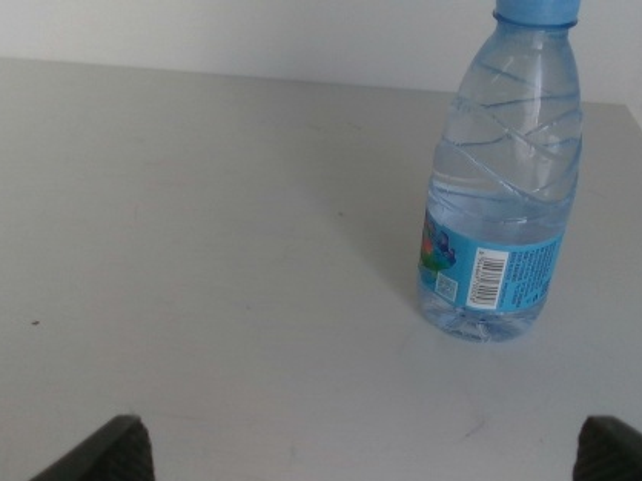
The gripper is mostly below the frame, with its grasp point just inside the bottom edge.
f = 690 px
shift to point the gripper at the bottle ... Right 2.6 inches and up 0.8 inches.
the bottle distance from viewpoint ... 11.1 inches.
